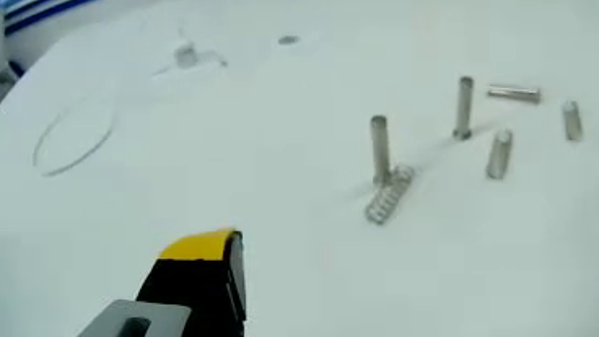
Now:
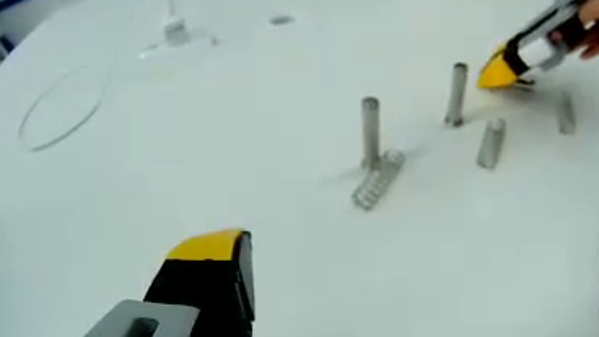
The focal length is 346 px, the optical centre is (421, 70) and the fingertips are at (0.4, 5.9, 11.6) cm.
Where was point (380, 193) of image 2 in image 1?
[391, 208]
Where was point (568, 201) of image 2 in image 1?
[576, 207]
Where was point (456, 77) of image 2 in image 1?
[462, 91]
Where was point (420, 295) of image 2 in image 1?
[432, 304]
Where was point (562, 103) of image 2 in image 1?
[569, 111]
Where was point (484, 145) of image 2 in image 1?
[492, 156]
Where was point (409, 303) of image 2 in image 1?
[421, 312]
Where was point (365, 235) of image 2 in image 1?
[377, 248]
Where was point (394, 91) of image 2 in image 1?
[401, 107]
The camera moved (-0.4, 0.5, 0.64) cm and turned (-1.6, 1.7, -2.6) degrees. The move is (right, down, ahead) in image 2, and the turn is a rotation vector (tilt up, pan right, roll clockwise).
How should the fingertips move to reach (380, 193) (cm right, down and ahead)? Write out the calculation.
Match in image 1: (391, 208)
Lens distortion: small
Without the rotation = (391, 208) rotated by (1.6, -1.7, 2.6) degrees = (375, 196)
Parallax in x = 375 − 380 = -5 px, too small to triangulate
Depth by eye ≈ 22.5 cm
Right of the camera ≈ -2.8 cm
Down from the camera ≈ 8.4 cm
Offset = (right, down, depth) − fingertips = (-2.8, 8.4, 22.5) − (0.4, 5.9, 11.6) = (-3.2, 2.5, 10.9) cm
Between the fingers? no
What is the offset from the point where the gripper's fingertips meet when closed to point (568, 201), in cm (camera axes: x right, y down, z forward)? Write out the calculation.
Match in image 1: (576, 207)
Lens distortion: too large to triangulate
Depth by eye ≈ 22.6 cm
Right of the camera ≈ 10.9 cm
Down from the camera ≈ 9.6 cm
Offset = (right, down, depth) − fingertips = (10.9, 9.6, 22.6) − (0.4, 5.9, 11.6) = (10.5, 3.7, 11.0) cm
Between the fingers? no
